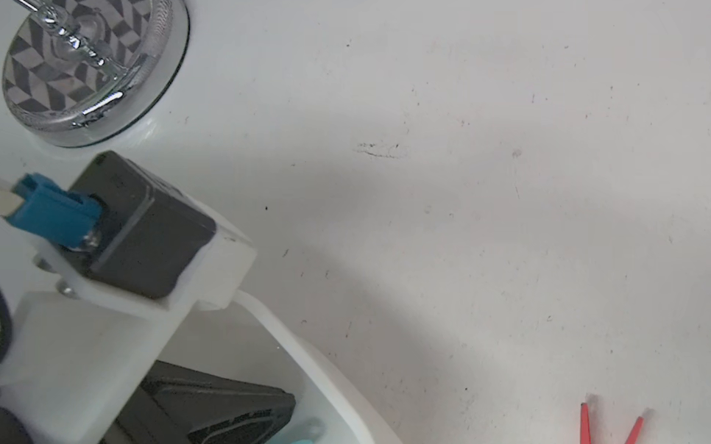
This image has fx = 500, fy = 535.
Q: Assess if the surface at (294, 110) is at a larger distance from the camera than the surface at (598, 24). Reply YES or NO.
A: YES.
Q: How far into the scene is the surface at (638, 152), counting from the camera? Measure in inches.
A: ~9.8 inches.
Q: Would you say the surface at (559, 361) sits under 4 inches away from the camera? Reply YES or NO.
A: NO.
